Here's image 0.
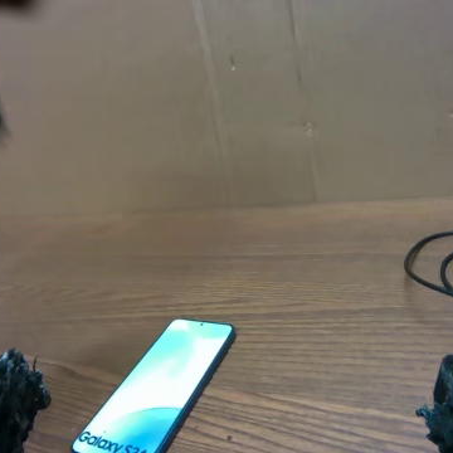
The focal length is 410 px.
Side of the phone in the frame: left.
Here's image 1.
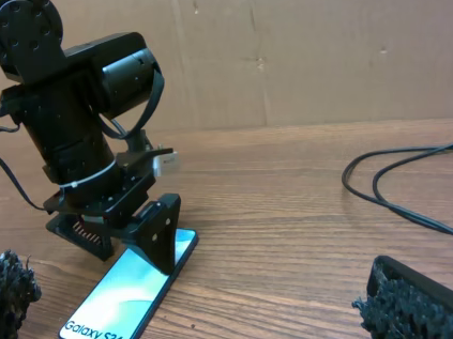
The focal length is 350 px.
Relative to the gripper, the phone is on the left.
